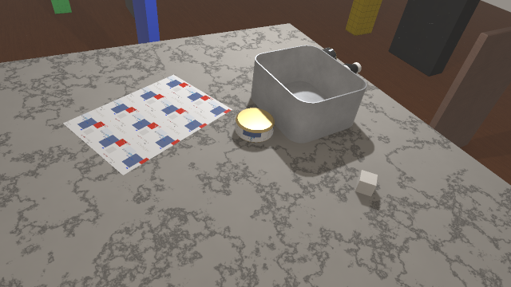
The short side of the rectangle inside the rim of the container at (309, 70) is 7.2 in.
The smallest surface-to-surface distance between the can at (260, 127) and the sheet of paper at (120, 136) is 1.7 in.
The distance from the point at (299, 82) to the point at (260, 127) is 10.7 in.
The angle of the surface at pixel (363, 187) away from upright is 0 degrees.
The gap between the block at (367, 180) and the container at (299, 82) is 5.3 in.
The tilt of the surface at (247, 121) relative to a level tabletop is 0 degrees.
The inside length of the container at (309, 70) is 8.4 in.
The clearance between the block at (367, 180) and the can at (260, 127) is 7.9 in.
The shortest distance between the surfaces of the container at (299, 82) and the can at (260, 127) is 0.5 in.
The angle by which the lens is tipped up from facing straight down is 48 degrees.
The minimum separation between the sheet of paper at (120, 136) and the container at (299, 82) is 2.5 in.
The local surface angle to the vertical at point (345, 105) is 0 degrees.
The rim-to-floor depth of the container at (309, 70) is 4.1 in.
